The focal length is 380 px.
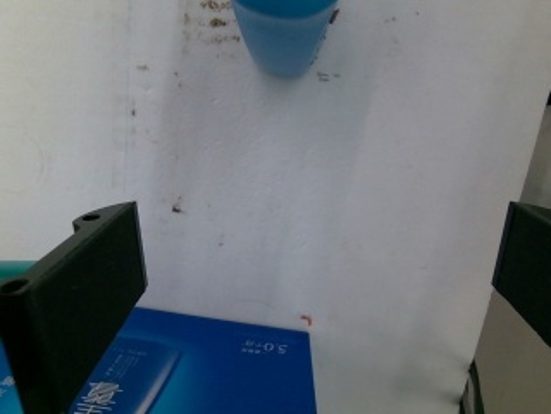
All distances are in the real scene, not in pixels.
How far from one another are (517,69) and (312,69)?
145 millimetres

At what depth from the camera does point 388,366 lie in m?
0.312

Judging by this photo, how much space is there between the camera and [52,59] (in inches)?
10.33

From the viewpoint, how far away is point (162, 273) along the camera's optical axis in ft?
0.975

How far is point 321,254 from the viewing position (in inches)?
11.44

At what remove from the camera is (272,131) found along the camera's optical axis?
27.0 cm

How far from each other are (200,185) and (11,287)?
0.717ft

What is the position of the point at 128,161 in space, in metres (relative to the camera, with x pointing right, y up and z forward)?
(-0.108, 0.034, 0.277)

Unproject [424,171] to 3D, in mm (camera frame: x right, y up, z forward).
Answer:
(111, 26, 274)

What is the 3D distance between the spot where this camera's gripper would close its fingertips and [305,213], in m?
0.170

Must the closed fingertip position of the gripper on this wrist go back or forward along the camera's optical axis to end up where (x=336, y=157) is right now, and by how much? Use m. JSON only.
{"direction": "forward", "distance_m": 0.160}

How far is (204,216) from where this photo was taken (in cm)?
28.6

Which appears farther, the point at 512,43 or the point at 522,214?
the point at 512,43

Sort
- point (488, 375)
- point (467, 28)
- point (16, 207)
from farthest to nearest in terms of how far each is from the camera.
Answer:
1. point (488, 375)
2. point (16, 207)
3. point (467, 28)

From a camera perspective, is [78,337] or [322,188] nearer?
[78,337]

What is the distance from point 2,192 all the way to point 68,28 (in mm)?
131

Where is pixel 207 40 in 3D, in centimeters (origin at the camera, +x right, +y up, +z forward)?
(-4.7, 11.4, 25.7)

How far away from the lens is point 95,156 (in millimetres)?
277

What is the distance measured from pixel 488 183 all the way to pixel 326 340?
6.96 inches

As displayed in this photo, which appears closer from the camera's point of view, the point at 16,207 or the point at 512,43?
the point at 512,43

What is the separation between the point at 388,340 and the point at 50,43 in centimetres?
33.7

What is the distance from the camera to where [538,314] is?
8.4 centimetres

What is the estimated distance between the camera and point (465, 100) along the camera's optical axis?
262mm

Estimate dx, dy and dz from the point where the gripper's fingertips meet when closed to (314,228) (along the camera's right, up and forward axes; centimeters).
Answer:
(1.7, -0.9, 17.3)

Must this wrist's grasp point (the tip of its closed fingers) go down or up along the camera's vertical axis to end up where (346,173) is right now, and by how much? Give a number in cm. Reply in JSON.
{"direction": "up", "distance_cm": 3.2}

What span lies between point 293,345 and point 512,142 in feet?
0.728

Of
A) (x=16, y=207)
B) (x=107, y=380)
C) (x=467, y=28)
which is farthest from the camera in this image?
(x=16, y=207)
